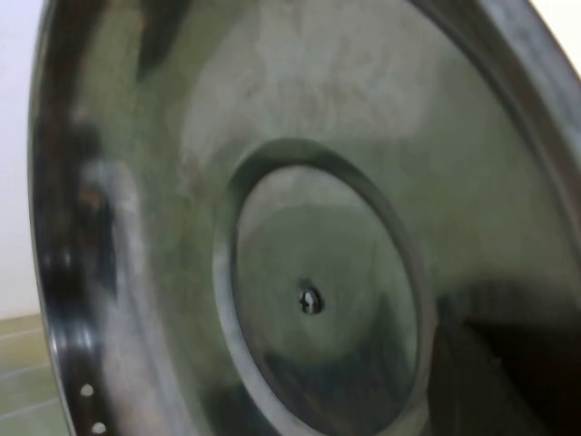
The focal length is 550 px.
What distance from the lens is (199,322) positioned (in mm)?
220

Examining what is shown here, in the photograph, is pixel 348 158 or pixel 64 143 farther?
pixel 64 143

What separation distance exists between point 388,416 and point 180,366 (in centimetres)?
9.9

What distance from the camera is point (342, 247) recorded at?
16.6cm

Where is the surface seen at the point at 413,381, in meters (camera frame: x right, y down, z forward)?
(0.034, 0.042, 0.149)

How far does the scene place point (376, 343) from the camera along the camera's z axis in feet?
0.531

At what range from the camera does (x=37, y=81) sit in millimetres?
189

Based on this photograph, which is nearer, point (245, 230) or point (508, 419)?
point (508, 419)

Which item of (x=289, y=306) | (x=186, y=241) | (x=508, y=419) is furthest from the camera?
(x=186, y=241)

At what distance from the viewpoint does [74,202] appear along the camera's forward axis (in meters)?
0.217

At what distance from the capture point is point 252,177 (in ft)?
0.609

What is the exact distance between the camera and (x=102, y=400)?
0.222 meters

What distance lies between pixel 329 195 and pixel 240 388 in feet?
0.294

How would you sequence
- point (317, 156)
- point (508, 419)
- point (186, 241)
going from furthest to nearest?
point (186, 241) → point (317, 156) → point (508, 419)

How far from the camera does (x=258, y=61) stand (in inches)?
6.30

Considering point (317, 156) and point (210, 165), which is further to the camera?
point (210, 165)

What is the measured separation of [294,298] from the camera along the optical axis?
0.610 feet

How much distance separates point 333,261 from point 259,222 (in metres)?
0.034

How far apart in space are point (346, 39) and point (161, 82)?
0.246 feet

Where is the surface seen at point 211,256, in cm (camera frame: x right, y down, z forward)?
(-2.9, 1.2, 21.1)

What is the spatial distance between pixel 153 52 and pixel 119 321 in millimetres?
110

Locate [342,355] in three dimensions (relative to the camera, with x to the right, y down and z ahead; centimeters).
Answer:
(1.7, 4.1, 17.2)

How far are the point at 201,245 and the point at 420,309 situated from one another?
9.5 centimetres
